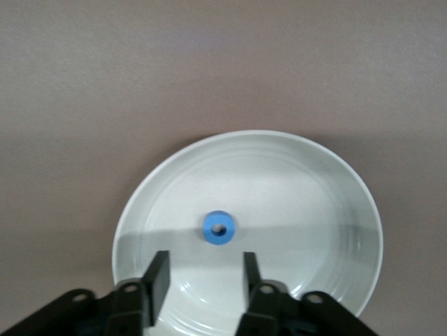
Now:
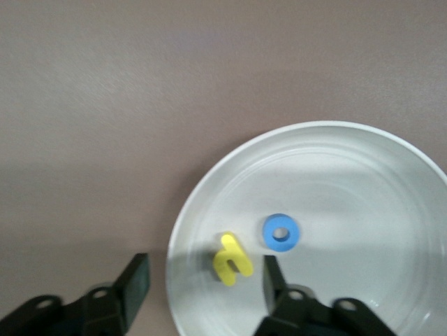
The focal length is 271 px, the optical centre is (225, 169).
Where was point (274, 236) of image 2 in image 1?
[212, 231]
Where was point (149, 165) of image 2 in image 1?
[92, 168]
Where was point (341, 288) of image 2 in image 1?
[275, 272]
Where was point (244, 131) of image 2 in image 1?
[182, 135]
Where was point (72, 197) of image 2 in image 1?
[17, 200]
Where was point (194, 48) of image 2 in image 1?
[129, 52]
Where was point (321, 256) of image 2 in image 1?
[257, 246]
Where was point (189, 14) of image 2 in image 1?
[122, 16]
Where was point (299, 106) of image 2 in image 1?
[235, 109]
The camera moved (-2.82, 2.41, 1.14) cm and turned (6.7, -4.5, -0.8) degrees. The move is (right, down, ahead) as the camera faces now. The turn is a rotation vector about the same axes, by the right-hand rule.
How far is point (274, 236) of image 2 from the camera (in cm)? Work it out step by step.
Match in image 1: (212, 231)
Lens distortion: small
Without the rotation = (212, 231) rotated by (-6.7, 4.5, 0.8) degrees = (232, 265)
Shift in x = 232 - 274 = -42 px
Pixels from centre = 232 - 225 = 7 px
Depth = (focal length · move right - pixels from centre · move ahead) / shift = (271 · (-2.82) - 7 · 1.14) / (-42) = (-764.22 - 7.98) / (-42) = -772.2 / (-42) = 18.4 cm
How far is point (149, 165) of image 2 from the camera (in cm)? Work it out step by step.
Match in image 1: (92, 168)
Lens distortion: small
Without the rotation = (92, 168) rotated by (-6.7, 4.5, 0.8) degrees = (117, 198)
Shift in y = 198 - 165 = 33 px
Pixels from centre = 198 - 169 = 29 px
Depth = (focal length · move down - pixels from centre · move ahead) / shift = (271 · 2.41 - 29 · 1.14) / 33 = (653.11 - 33.06) / 33 = 620.05 / 33 = 18.8 cm
